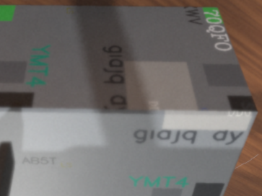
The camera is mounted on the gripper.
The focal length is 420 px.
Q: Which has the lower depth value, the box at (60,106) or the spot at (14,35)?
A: The box at (60,106)
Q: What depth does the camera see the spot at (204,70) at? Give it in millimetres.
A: 132 millimetres
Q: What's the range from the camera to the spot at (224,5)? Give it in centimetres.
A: 15.8 centimetres
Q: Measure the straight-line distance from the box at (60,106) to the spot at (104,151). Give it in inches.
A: 0.9 inches
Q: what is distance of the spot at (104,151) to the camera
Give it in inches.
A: 5.1 inches
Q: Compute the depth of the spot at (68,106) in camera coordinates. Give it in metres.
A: 0.116 metres
